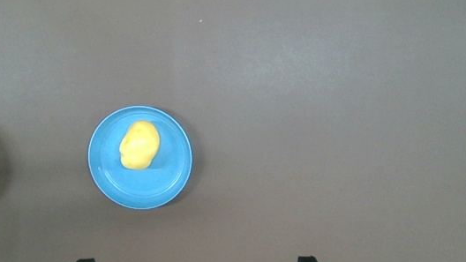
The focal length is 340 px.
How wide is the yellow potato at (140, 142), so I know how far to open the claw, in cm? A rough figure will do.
6 centimeters.
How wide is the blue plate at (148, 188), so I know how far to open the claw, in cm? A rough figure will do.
20 centimeters.
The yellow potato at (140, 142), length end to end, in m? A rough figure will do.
0.09 meters.
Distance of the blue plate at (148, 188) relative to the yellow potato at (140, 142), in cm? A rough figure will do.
11 centimeters.
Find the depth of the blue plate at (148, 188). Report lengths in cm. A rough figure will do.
67 centimeters.
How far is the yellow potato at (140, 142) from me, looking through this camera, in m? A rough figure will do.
0.60 meters.
